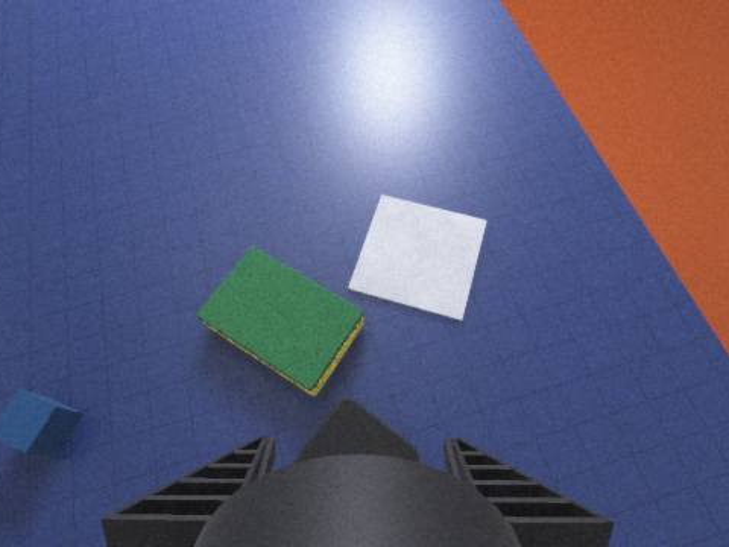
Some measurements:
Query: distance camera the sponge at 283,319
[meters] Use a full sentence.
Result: The camera's distance to the sponge at 283,319 comes out to 0.348 metres.
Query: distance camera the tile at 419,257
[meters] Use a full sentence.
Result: The camera's distance to the tile at 419,257 comes out to 0.389 metres.
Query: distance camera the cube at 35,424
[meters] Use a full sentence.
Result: The camera's distance to the cube at 35,424 comes out to 0.317 metres.
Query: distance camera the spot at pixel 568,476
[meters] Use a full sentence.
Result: The camera's distance to the spot at pixel 568,476 comes out to 0.319 metres.
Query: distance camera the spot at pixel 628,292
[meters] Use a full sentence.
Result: The camera's distance to the spot at pixel 628,292 comes out to 0.372 metres.
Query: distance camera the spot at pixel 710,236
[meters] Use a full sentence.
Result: The camera's distance to the spot at pixel 710,236 comes out to 1.326 metres.
